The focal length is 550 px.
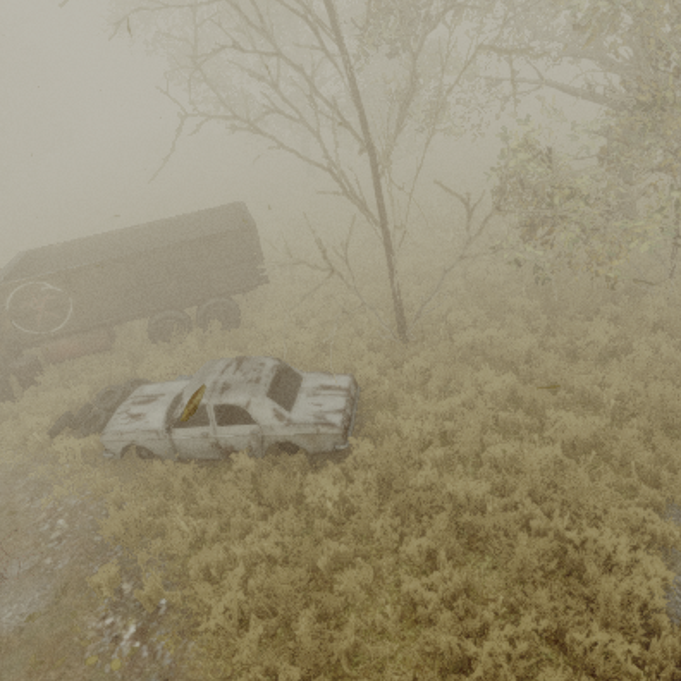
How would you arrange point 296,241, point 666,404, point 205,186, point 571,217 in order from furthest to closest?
point 205,186 > point 296,241 > point 571,217 > point 666,404

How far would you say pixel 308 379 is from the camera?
31.7 feet

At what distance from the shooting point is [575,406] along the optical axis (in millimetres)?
8946

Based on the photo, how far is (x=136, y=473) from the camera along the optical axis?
30.4 feet

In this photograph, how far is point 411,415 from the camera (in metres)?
9.25

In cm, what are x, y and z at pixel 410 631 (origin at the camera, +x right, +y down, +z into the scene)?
(77, 324, 613)

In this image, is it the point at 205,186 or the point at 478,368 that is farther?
the point at 205,186

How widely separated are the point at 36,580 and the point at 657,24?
38.6 feet

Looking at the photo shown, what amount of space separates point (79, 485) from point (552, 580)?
751cm

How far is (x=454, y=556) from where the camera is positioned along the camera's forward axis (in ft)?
22.6

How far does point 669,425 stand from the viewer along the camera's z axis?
26.8 ft

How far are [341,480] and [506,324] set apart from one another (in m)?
5.75

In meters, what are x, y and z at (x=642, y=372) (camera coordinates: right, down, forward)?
(4.91, 0.52, 9.13)

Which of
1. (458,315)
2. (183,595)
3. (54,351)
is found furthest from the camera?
(54,351)

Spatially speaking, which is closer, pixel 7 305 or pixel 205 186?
pixel 7 305

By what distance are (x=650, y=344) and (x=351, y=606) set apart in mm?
7071

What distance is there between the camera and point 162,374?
11.6 meters

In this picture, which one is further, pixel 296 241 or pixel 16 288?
pixel 296 241

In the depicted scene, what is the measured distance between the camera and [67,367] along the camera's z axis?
12406 millimetres

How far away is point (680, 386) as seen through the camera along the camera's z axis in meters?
8.81

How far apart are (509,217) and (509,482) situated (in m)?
10.7

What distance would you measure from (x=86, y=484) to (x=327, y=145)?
26.9m

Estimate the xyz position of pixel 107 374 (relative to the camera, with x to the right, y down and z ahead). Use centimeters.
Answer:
(-533, 77, 1241)
